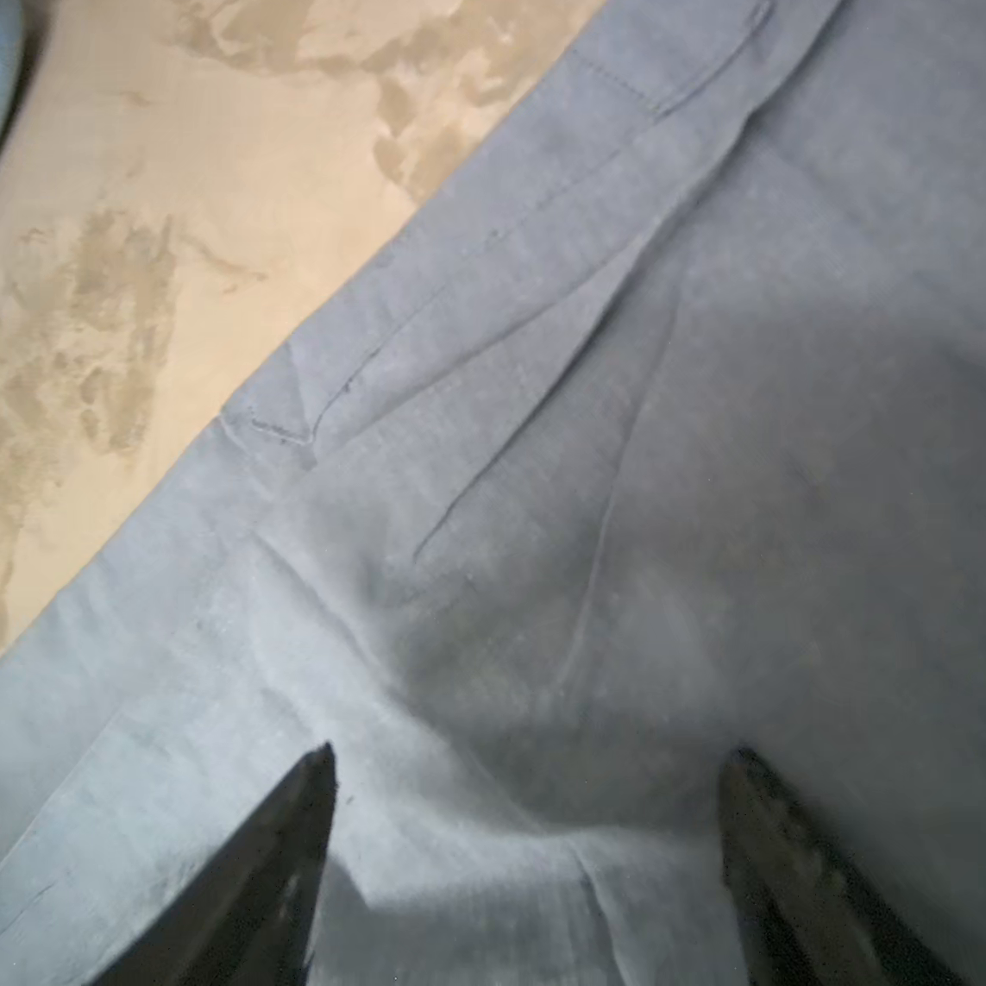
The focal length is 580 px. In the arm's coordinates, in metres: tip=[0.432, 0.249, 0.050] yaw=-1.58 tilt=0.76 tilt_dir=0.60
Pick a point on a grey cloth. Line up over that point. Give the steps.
Grey cloth: pixel (821, 423)
Spot straight below the gripper: (570, 756)
Error right in the picture ~ 0.046 m
Error up in the picture ~ 0.055 m
Picture right, in the arm's axes = (cos(yaw), sin(yaw)) = (cos(-1.58), sin(-1.58)) = (-0.009, -1.000)
Picture up, in the arm's axes = (-sin(yaw), cos(yaw)) = (1.000, -0.009)
Move = error right * picture right + error up * picture up = 0.046 * (-0.009, -1.000) + 0.055 * (1.000, -0.009) = (0.055, -0.046) m
Target = tip + move = (0.432, 0.249) + (0.055, -0.046) = (0.487, 0.203) m
Length of the move = sqrt(0.055**2 + (-0.046)**2) = 0.072 m
Already lined up (within 0.02 m)? 0.072 >= 0.02, so no
